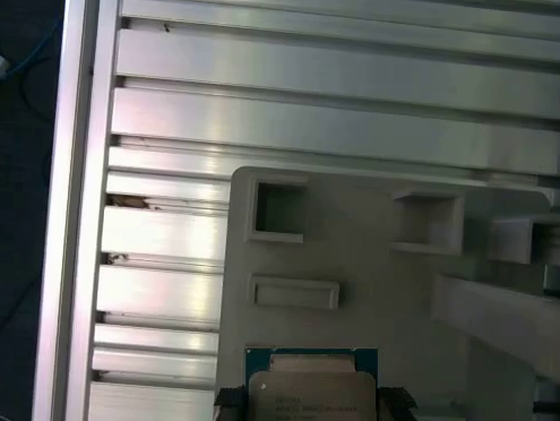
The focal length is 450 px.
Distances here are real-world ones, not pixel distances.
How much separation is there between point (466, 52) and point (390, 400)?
26.1 centimetres

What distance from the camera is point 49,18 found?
1125mm

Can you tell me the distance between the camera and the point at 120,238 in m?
0.300

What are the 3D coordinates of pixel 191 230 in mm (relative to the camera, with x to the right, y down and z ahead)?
(-59, 14, 301)

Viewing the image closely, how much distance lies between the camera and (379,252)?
29.8 centimetres

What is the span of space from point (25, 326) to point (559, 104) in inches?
47.28

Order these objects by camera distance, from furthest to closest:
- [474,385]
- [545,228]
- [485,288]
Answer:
[474,385], [545,228], [485,288]

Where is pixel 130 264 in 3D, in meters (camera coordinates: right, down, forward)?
(-0.101, 0.037, 0.302)

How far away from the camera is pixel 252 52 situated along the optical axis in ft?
1.008

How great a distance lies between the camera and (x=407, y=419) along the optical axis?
120mm

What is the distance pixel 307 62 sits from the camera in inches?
12.12

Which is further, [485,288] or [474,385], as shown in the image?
[474,385]

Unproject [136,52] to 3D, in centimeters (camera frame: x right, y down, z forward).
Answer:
(-9.6, -10.6, 30.5)

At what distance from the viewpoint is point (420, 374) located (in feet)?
0.970

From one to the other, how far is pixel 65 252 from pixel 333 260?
0.179m

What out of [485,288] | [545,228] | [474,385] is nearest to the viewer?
[485,288]

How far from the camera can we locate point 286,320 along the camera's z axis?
29.1cm

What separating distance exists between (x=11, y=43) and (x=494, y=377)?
1.266 metres

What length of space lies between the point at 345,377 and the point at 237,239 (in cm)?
16.5

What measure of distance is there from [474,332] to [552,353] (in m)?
0.077

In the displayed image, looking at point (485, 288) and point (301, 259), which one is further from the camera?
point (301, 259)

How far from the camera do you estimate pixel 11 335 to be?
1.099 m
